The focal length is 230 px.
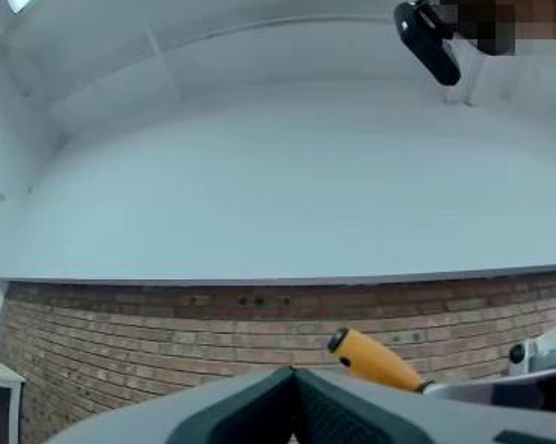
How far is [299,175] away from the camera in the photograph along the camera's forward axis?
3.693ft

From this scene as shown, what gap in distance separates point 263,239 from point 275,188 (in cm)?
28.9

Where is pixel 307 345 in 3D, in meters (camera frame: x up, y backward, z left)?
(-0.476, -0.794, -0.112)

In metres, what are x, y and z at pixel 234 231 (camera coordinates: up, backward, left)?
(-0.041, -0.988, 0.188)

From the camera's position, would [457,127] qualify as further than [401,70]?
No

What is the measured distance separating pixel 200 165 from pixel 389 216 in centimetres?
105.0

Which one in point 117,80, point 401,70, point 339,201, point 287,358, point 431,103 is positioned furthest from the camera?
point 117,80

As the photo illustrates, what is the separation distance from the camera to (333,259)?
0.84 meters

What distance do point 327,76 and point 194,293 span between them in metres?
1.86

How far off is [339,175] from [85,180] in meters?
1.88

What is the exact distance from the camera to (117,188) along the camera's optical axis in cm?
136.4

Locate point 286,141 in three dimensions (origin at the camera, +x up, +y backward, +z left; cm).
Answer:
(47.0, -130.7, -4.5)

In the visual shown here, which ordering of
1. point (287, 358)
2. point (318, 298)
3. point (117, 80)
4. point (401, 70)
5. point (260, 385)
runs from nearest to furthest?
point (260, 385), point (287, 358), point (318, 298), point (401, 70), point (117, 80)

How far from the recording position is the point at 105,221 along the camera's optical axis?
1204mm

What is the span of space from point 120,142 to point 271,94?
1.31m

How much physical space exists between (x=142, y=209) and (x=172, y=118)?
37.94 inches

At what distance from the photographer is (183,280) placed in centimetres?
90.3

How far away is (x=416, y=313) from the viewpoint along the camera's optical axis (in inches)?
30.82

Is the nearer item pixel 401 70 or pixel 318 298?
pixel 318 298

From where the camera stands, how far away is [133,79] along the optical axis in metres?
1.76

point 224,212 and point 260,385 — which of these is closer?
point 260,385

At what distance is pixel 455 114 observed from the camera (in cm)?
131.2

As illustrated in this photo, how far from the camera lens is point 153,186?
1.28 m
